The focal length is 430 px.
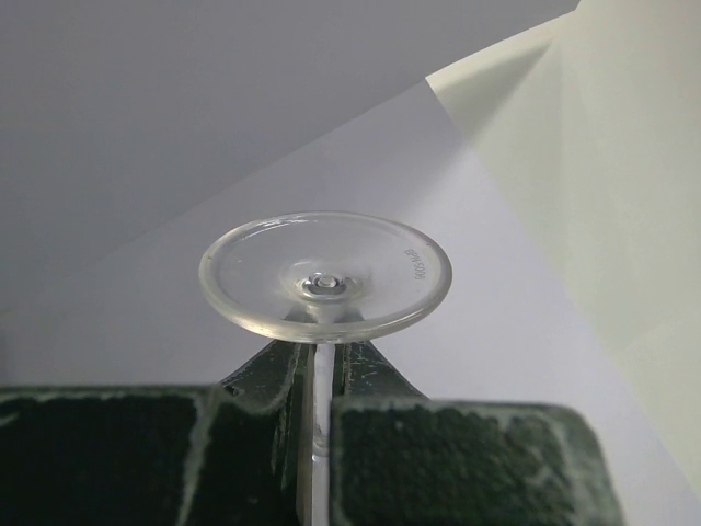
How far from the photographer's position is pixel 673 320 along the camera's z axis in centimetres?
74.9

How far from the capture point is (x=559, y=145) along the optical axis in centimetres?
83.3

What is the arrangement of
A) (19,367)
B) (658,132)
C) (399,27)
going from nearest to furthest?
(399,27), (19,367), (658,132)

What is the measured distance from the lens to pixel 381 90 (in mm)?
765

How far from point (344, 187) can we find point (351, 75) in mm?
185

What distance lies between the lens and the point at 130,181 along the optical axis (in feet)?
2.062

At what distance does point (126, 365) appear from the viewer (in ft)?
2.283

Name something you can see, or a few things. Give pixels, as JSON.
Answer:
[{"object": "wine glass", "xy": [325, 274]}]

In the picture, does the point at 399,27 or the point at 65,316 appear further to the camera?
the point at 65,316

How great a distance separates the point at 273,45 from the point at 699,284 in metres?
0.822

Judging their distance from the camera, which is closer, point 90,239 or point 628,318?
point 90,239

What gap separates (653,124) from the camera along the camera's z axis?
0.834 meters

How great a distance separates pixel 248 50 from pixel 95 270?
0.466 meters

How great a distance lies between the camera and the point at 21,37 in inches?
15.64

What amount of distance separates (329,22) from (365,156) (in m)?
0.247

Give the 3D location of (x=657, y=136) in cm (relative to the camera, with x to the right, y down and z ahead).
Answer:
(60.3, -25.3, 82.9)

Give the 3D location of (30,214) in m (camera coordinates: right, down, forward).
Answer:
(-0.437, -0.071, 0.580)

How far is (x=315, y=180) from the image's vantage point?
76.5 centimetres
